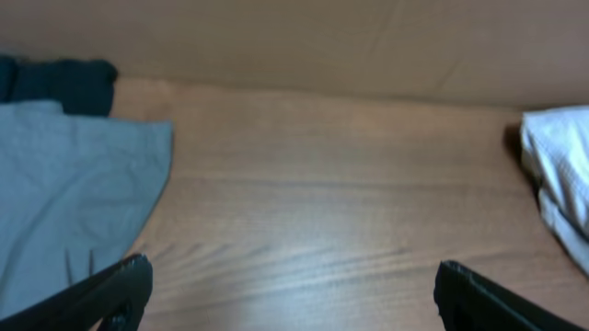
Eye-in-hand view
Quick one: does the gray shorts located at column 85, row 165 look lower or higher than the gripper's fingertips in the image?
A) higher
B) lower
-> A
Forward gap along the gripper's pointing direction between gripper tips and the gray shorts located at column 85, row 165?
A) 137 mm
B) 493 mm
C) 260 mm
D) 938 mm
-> C
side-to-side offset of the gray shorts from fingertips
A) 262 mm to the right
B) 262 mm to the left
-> B
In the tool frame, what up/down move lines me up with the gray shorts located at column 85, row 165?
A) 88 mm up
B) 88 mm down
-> B
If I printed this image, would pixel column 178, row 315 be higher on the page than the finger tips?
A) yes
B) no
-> B
